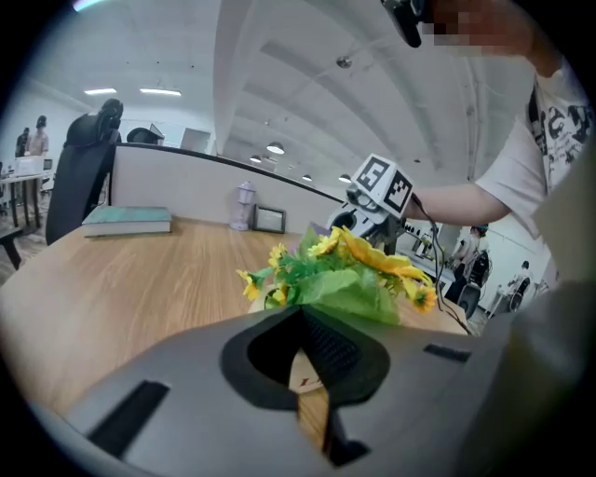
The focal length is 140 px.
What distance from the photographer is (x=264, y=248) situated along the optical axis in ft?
1.442

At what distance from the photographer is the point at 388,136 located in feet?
10.367

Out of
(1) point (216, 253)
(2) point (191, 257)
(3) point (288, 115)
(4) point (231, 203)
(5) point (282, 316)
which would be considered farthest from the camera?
(3) point (288, 115)

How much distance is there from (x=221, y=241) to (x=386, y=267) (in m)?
0.409

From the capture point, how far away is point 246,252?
368 mm

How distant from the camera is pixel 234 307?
187mm

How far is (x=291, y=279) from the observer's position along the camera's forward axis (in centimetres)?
12.8

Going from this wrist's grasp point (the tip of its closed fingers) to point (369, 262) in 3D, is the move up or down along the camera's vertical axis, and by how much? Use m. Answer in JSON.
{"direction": "up", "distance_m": 0.030}

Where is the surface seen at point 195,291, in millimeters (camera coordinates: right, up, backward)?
(-165, -87, -185)

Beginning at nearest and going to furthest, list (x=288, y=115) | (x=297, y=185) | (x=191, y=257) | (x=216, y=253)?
(x=191, y=257) < (x=216, y=253) < (x=297, y=185) < (x=288, y=115)

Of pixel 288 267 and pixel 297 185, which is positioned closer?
pixel 288 267

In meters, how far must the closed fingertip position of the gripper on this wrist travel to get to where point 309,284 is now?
0.015

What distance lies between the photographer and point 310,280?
121mm

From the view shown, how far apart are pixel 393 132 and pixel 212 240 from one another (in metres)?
4.808

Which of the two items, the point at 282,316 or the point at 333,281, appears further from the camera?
the point at 333,281

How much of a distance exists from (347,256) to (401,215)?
151 millimetres

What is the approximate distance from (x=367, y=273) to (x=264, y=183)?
1.845 feet

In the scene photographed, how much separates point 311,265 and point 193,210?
55.3 cm

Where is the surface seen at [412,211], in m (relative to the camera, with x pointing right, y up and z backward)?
(0.215, 0.046, -0.222)

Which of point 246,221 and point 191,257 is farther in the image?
point 246,221

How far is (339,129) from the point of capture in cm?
363.2

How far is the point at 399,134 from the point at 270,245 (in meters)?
4.720

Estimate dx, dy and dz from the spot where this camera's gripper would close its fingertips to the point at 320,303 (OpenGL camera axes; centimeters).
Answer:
(1.1, -0.3, 0.0)

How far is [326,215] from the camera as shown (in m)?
0.815

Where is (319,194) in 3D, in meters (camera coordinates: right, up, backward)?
(0.115, 0.228, -0.738)

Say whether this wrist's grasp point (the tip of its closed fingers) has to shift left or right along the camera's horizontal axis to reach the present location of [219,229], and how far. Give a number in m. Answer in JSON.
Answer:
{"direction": "left", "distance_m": 0.294}

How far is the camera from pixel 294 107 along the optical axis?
308.9 cm
